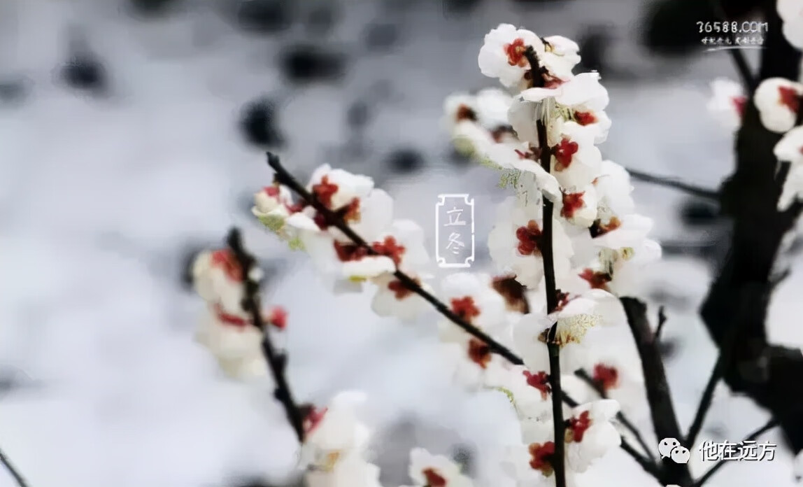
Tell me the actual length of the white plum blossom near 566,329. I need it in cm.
3.1

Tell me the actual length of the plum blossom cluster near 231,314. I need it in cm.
4.2

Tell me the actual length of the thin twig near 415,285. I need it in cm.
15.5

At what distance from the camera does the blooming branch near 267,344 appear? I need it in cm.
25.5

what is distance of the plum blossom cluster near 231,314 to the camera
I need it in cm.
25.7

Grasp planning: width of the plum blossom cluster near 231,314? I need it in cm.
2.7

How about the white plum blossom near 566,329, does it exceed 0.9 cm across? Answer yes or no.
yes

